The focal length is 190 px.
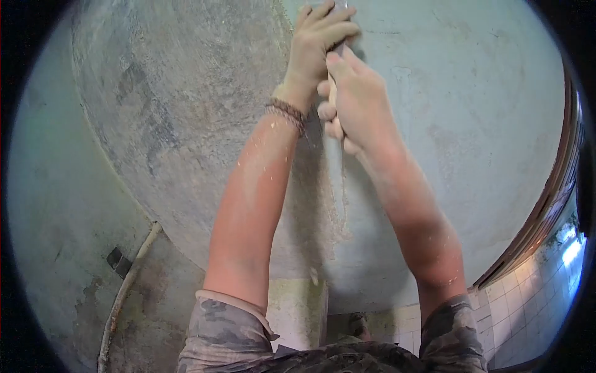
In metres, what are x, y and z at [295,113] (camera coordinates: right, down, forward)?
(-0.005, -0.087, 0.211)

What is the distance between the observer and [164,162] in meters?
0.39

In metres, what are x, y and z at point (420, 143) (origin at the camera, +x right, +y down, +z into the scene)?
(0.228, -0.086, 0.300)

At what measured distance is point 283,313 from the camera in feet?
2.08

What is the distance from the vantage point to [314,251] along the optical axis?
1.861ft

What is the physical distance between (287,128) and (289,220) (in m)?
0.31

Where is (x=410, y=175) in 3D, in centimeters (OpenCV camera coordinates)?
(9.7, -1.1, 14.7)

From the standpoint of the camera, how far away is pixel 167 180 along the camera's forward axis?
0.43 meters

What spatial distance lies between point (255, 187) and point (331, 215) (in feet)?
0.96

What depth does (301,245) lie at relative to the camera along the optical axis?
55.2 cm

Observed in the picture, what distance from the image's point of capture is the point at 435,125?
274mm

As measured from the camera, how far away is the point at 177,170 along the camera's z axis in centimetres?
40.8

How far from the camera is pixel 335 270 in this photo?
2.119 ft

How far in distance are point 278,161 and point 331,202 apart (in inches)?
9.60

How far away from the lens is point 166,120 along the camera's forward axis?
1.047ft

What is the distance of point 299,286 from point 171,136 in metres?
0.69

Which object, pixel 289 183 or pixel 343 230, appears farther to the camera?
pixel 343 230

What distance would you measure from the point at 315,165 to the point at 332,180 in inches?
1.92

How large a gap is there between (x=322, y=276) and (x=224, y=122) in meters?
0.63
